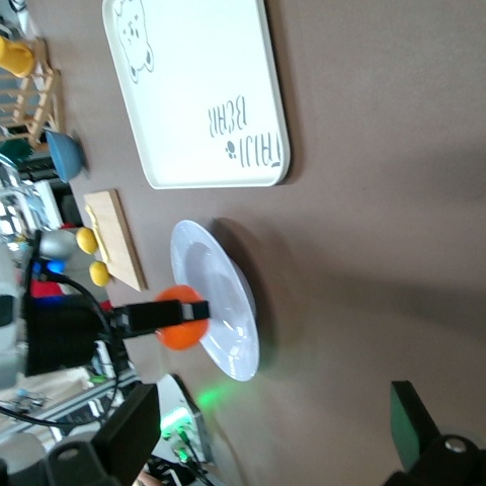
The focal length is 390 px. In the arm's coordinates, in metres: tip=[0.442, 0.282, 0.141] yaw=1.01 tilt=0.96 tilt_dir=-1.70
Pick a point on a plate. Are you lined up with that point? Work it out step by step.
Plate: pixel (201, 265)
Going straight down, the gripper lands at: (463, 275)
Offset right in the picture ≈ -0.355 m
Offset up in the picture ≈ -0.143 m, after correcting for the viewing angle (in raw pixels, the point is above the landing spot)
Picture right, in the arm's axes = (cos(yaw), sin(yaw)) = (cos(1.01), sin(1.01)) = (0.532, 0.847)
Picture up, in the arm's axes = (-sin(yaw), cos(yaw)) = (-0.847, 0.532)
Move = offset right × picture right + offset up × picture up = -0.355 × (0.532, 0.847) + (-0.143) × (-0.847, 0.532) = (-0.068, -0.377) m
Target = tip + move = (0.442, 0.282) + (-0.068, -0.377) = (0.374, -0.095) m
Distance to move = √((-0.068)² + (-0.377)²) = 0.383 m
Lined up (within 0.02 m)? 0.383 ≥ 0.02, so no
